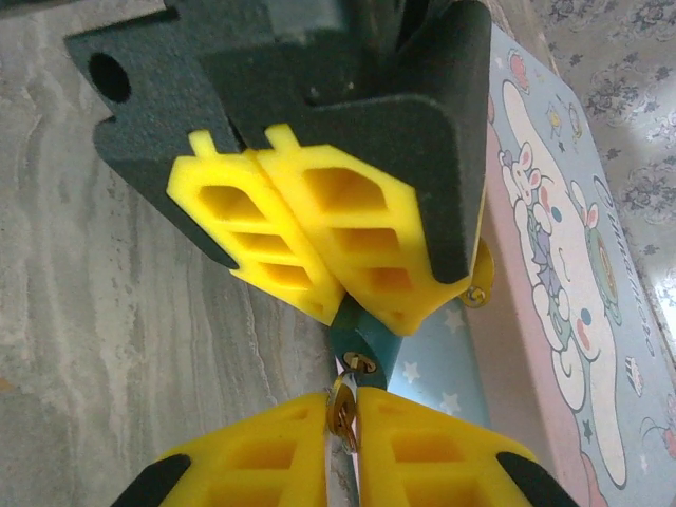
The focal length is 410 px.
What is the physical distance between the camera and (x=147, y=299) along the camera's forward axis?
12.3cm

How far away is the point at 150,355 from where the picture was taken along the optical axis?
11.9 centimetres

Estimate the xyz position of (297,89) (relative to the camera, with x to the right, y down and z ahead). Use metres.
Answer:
(-0.004, -0.016, 0.041)

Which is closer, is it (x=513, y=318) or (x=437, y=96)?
(x=437, y=96)

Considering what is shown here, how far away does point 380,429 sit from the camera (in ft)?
0.236

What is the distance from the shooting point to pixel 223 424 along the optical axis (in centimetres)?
12.8

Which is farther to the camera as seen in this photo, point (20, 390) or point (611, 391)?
point (611, 391)

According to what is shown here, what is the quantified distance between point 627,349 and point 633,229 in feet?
1.277

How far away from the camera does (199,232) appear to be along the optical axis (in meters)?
0.075

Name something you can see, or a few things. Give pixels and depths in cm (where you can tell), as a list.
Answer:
- padlock (370, 343): 8.7 cm
- key (340, 401)
- tin (560, 264): 13.1 cm

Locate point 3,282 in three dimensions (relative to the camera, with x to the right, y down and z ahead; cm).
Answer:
(-8.4, 0.7, 10.2)

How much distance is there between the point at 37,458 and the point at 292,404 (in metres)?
0.067

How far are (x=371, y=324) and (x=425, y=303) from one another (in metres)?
0.015

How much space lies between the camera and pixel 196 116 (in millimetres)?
49

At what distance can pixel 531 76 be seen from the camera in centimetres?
16.1

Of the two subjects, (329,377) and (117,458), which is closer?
(117,458)

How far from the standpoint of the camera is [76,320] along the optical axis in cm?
11.0

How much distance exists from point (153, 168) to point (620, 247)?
0.191 meters
